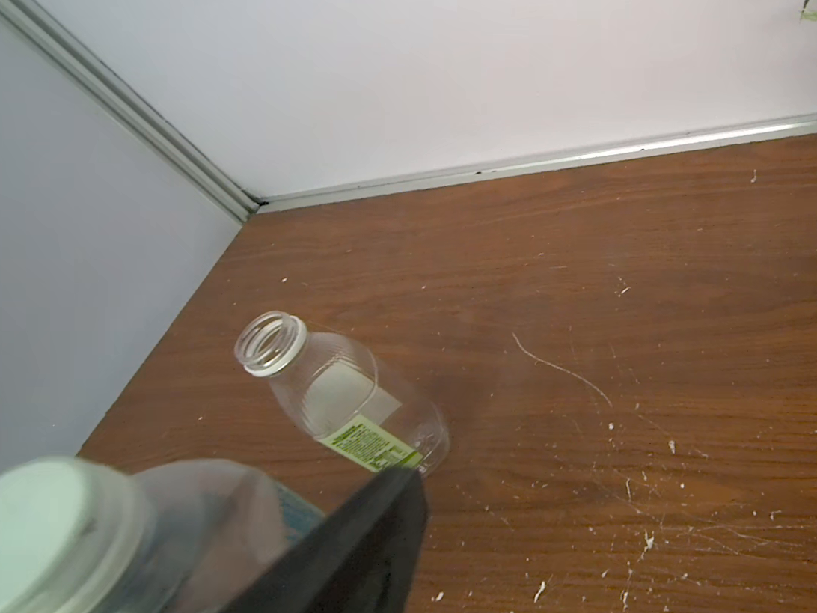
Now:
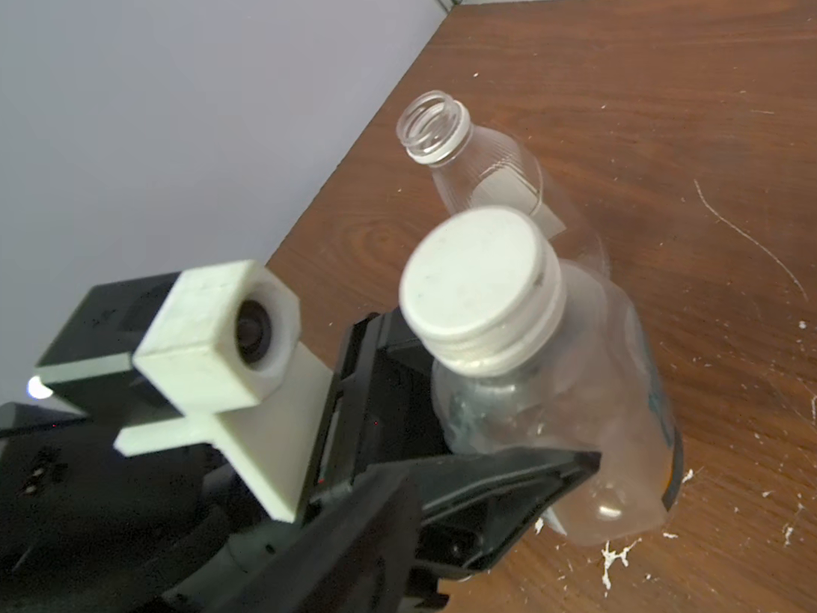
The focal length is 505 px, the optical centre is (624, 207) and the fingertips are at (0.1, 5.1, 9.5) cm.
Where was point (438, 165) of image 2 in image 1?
[276, 375]
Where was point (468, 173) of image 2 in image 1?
[304, 375]
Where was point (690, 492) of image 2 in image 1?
[545, 601]
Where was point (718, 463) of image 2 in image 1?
[564, 566]
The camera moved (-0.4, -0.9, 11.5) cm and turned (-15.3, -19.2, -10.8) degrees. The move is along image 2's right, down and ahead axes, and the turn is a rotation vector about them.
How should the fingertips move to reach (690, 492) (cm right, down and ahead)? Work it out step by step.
In image 1: (545, 601)
Lens distortion: small, but non-square pixels can throw off triangulation
Depth ≈ 32.0 cm
Right of the camera ≈ 4.2 cm
Down from the camera ≈ 16.9 cm
From the fingertips = (right, down, depth) − fingertips = (4.2, 16.9, 32.0) − (0.1, 5.1, 9.5) = (4.1, 11.8, 22.5) cm
Between the fingers? no
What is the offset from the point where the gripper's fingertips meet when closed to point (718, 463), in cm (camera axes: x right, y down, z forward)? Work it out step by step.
In image 1: (564, 566)
Lens distortion: small, but non-square pixels can throw off triangulation
Depth ≈ 32.2 cm
Right of the camera ≈ 5.9 cm
Down from the camera ≈ 15.3 cm
From the fingertips = (right, down, depth) − fingertips = (5.9, 15.3, 32.2) − (0.1, 5.1, 9.5) = (5.8, 10.2, 22.7) cm
Between the fingers? no
